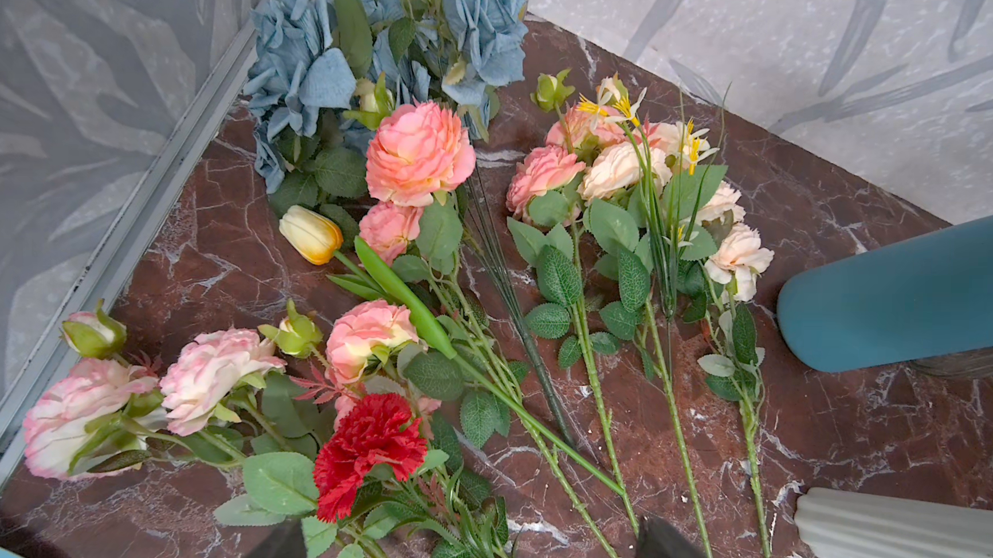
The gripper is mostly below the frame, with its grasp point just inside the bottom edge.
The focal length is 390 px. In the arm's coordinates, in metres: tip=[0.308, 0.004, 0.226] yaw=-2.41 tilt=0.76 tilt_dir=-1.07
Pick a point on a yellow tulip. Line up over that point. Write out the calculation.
Yellow tulip: pixel (311, 233)
Where the gripper would land: (416, 476)
Gap right in the image ≈ -0.082 m
Gap up in the image ≈ 0.158 m
Image right, in the arm's axes = (cos(yaw), sin(yaw)) = (cos(-2.41), sin(-2.41)) = (-0.744, -0.668)
Image up, in the arm's axes = (-sin(yaw), cos(yaw)) = (0.668, -0.744)
Move = gap right · image right + gap up · image up = -0.082 · (-0.744, -0.668) + 0.158 · (0.668, -0.744) = (0.167, -0.063) m
New position = tip + move = (0.308, 0.004) + (0.167, -0.063) = (0.475, -0.059) m
Distance to move = √(0.167² + (-0.063)²) = 0.178 m
Already lined up (within 0.02 m)? 0.178 ≥ 0.02, so no
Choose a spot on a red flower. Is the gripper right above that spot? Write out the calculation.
Red flower: pixel (376, 436)
Where the gripper would land: (416, 476)
Gap right in the image ≈ -0.027 m
Gap up in the image ≈ 0.024 m
Image right, in the arm's axes = (cos(yaw), sin(yaw)) = (cos(-2.41), sin(-2.41)) = (-0.744, -0.668)
Image up, in the arm's axes = (-sin(yaw), cos(yaw)) = (0.668, -0.744)
Move = gap right · image right + gap up · image up = -0.027 · (-0.744, -0.668) + 0.024 · (0.668, -0.744) = (0.036, 0.000) m
New position = tip + move = (0.308, 0.004) + (0.036, 0.000) = (0.344, 0.004) m
Distance to move = √(0.036² + 0.000²) = 0.036 m
Lined up (within 0.02 m)? 0.036 ≥ 0.02, so no
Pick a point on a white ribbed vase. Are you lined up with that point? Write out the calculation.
White ribbed vase: pixel (926, 555)
Where the gripper would land: (416, 476)
Gap right in the image ≈ 0.352 m
Gap up in the image ≈ -0.051 m
Image right, in the arm's axes = (cos(yaw), sin(yaw)) = (cos(-2.41), sin(-2.41)) = (-0.744, -0.668)
Image up, in the arm's axes = (-sin(yaw), cos(yaw)) = (0.668, -0.744)
Move = gap right · image right + gap up · image up = 0.352 · (-0.744, -0.668) + (-0.051) · (0.668, -0.744) = (-0.296, -0.197) m
New position = tip + move = (0.308, 0.004) + (-0.296, -0.197) = (0.012, -0.193) m
Distance to move = √((-0.296)² + (-0.197)²) = 0.356 m
Lined up (within 0.02 m)? 0.356 ≥ 0.02, so no
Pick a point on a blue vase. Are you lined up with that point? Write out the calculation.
Blue vase: pixel (922, 298)
Where the gripper would land: (416, 476)
Gap right in the image ≈ 0.372 m
Gap up in the image ≈ 0.119 m
Image right, in the arm's axes = (cos(yaw), sin(yaw)) = (cos(-2.41), sin(-2.41)) = (-0.744, -0.668)
Image up, in the arm's axes = (-sin(yaw), cos(yaw)) = (0.668, -0.744)
Move = gap right · image right + gap up · image up = 0.372 · (-0.744, -0.668) + 0.119 · (0.668, -0.744) = (-0.197, -0.337) m
New position = tip + move = (0.308, 0.004) + (-0.197, -0.337) = (0.111, -0.333) m
Distance to move = √((-0.197)² + (-0.337)²) = 0.390 m
Lined up (within 0.02 m)? 0.390 ≥ 0.02, so no
